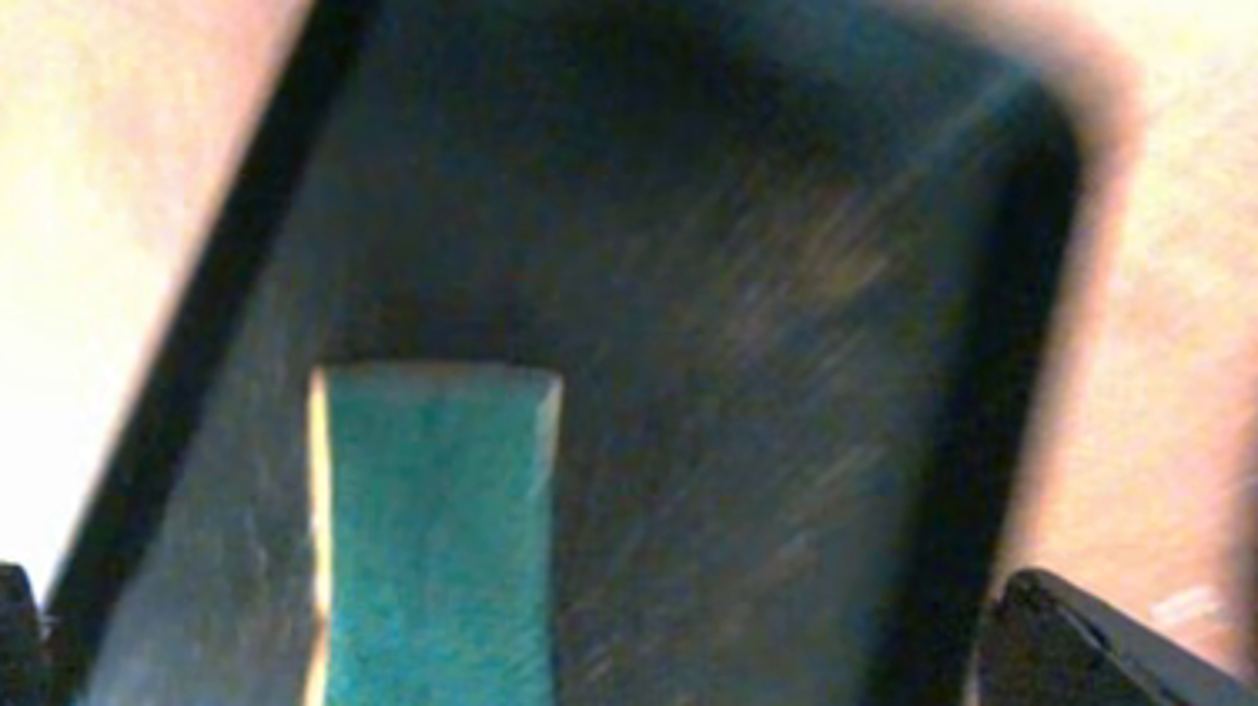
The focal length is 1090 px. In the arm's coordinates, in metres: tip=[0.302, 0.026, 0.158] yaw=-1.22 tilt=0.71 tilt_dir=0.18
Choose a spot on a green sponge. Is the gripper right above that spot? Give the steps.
Green sponge: pixel (429, 593)
Going straight down, the gripper lands at: (407, 551)
Offset right in the image ≈ 0.005 m
Offset up in the image ≈ -0.009 m
Image right, in the arm's axes = (cos(yaw), sin(yaw)) = (cos(-1.22), sin(-1.22)) = (0.344, -0.939)
Image up, in the arm's axes = (-sin(yaw), cos(yaw)) = (0.939, 0.344)
Move = offset right × image right + offset up × image up = 0.005 × (0.344, -0.939) + (-0.009) × (0.939, 0.344) = (-0.007, -0.008) m
Goal = tip + move = (0.302, 0.026) + (-0.007, -0.008) = (0.295, 0.018) m
Distance to move = √((-0.007)² + (-0.008)²) = 0.011 m
Lined up (within 0.02 m)? 0.011 < 0.02, so yes
